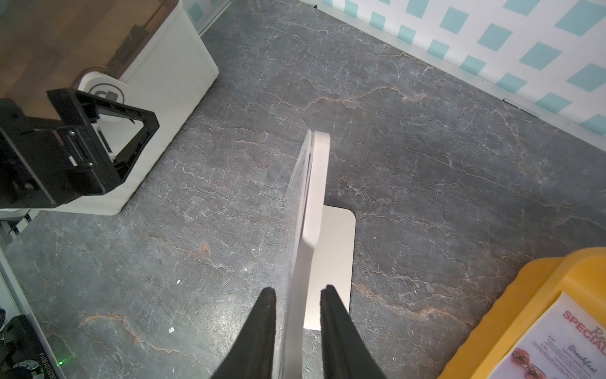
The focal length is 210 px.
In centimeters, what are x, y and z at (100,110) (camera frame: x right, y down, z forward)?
(-14.6, -5.1, 15.6)

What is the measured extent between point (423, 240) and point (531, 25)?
11.67 inches

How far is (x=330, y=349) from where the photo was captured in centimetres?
7.1

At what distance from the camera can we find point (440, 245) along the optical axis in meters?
0.28

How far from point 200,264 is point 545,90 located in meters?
0.57

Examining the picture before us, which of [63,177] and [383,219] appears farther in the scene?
[383,219]

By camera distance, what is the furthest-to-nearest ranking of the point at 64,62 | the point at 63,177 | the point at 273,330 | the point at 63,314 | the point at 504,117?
the point at 63,314, the point at 504,117, the point at 64,62, the point at 63,177, the point at 273,330

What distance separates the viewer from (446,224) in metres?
0.29

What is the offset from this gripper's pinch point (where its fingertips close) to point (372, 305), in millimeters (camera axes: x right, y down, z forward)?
(97, 98, 181)

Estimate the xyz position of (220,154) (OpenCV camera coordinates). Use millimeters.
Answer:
(-134, -47, 368)

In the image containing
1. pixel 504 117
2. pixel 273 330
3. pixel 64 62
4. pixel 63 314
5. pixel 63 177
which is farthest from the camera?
pixel 63 314

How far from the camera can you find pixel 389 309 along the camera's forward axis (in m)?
0.27

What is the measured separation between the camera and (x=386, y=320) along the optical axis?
27.0 centimetres

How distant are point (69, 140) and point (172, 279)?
0.25 metres

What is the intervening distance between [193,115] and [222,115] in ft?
0.19

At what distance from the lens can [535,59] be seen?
29.8cm

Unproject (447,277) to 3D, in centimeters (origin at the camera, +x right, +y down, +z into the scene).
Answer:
(19.3, 11.2, 27.3)

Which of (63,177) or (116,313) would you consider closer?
(63,177)

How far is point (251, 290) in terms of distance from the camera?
30.2cm

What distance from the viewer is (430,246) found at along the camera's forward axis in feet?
0.93

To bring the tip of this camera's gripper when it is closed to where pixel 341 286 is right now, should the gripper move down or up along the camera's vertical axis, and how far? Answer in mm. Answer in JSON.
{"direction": "down", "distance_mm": 78}

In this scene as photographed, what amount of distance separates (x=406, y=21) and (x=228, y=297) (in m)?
0.51

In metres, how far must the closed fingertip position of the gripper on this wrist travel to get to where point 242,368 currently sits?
0.04

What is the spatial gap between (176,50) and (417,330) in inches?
19.05

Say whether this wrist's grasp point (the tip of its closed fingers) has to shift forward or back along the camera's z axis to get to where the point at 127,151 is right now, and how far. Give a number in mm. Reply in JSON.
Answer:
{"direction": "forward", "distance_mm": 85}

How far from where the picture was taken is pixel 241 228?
32.8 cm

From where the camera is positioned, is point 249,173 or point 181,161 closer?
point 249,173
